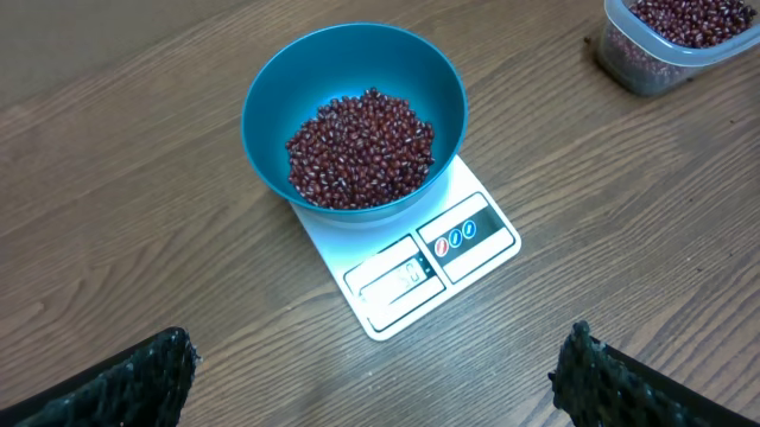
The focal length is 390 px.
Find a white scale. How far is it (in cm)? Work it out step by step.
Location: (418, 267)
Endpoints: (334, 276), (484, 186)
Size in pixels = sqrt((484 - 334)^2 + (276 - 186)^2) = 175 px
Real size: about 15.2 cm
Distance = focal length * real size / size in pixels = 390 * 15.2 / 175 = 33.9 cm
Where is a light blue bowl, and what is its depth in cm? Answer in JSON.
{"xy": [315, 77], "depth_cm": 34.0}
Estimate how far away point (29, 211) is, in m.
0.388
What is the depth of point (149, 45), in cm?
46.7
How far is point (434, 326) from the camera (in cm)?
32.0
